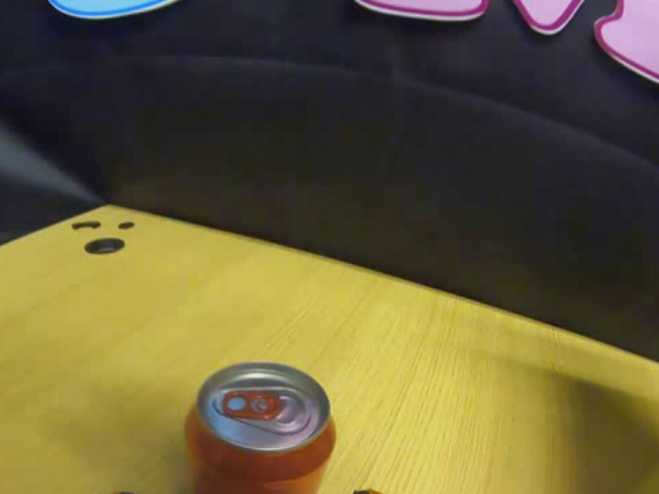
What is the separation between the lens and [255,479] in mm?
141

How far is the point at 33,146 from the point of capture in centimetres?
58.1

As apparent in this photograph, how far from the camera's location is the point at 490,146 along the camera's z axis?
39.5cm

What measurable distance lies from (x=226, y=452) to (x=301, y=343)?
25.9 cm

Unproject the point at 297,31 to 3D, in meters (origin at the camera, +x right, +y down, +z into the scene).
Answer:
(-0.019, -0.244, 0.383)

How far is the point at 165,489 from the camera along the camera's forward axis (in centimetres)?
21.5

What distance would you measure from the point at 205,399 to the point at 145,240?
0.488 metres

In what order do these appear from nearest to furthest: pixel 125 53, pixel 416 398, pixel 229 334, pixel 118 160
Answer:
pixel 416 398 → pixel 229 334 → pixel 125 53 → pixel 118 160

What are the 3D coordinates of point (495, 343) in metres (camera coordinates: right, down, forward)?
(0.187, 0.110, 0.445)

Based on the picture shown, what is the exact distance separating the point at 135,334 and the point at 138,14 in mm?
422

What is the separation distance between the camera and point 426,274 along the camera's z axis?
0.532 meters

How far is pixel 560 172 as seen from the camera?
1.235 feet

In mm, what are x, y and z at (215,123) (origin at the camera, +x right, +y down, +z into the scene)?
(-127, -171, 492)

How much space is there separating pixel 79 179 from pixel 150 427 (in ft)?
1.805

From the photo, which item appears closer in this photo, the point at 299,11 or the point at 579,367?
the point at 299,11

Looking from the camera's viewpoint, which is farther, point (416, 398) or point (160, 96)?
point (160, 96)

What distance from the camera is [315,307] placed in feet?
1.530

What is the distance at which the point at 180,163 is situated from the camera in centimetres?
55.9

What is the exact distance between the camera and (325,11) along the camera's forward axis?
1.183 feet

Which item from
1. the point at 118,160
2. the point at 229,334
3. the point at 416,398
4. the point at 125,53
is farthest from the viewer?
the point at 118,160

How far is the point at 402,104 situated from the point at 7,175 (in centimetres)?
63.7

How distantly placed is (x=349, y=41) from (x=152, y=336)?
0.371m

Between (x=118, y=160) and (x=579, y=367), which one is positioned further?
(x=118, y=160)
